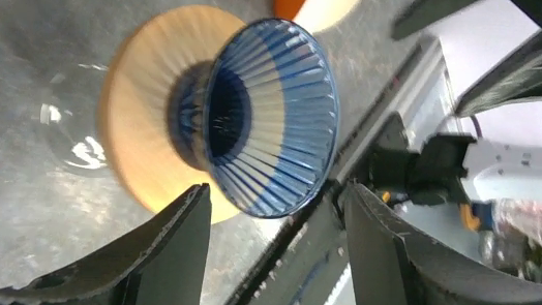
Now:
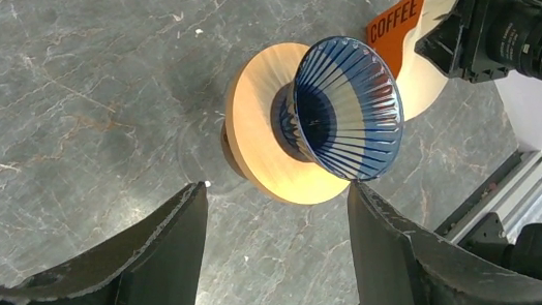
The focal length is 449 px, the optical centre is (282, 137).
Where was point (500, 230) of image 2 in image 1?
[400, 128]
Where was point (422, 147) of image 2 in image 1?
[331, 57]
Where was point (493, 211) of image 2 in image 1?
[396, 110]
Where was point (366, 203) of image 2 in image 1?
on the gripper
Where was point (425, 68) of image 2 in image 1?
out of view
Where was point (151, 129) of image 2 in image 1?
out of view
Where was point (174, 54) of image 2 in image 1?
out of view
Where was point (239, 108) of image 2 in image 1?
[119, 127]
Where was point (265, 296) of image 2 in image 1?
hidden
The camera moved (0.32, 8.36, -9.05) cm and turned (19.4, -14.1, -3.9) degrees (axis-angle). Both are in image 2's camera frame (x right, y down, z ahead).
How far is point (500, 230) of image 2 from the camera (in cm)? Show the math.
Match in image 1: (400, 128)
Lens distortion: small
Corrected for the turn = (400, 128) rotated by (-19.4, 14.1, 3.9) degrees = (536, 308)
Disparity in y = 308 − 230 = 78 px
Pixels from centre = 308 − 137 = 171 px
Depth = (focal length × move down − pixels from centre × move ahead) / disparity = (449 × 8.36 − 171 × (-9.05)) / 78 = (3753.64 − (-1547.55)) / 78 = 5301.19 / 78 = 68.0 cm
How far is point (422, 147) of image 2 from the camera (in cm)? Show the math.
Match in image 1: (331, 57)
Lens distortion: small
Corrected for the turn = (331, 57) rotated by (-19.4, 14.1, 3.9) degrees = (450, 219)
Disparity in y = 219 − 147 = 72 px
Pixels from centre = 219 − 137 = 82 px
Depth = (focal length × move down − pixels from centre × move ahead) / disparity = (449 × 8.36 − 82 × (-9.05)) / 72 = (3753.64 − (-742.1)) / 72 = 4495.74 / 72 = 62.4 cm
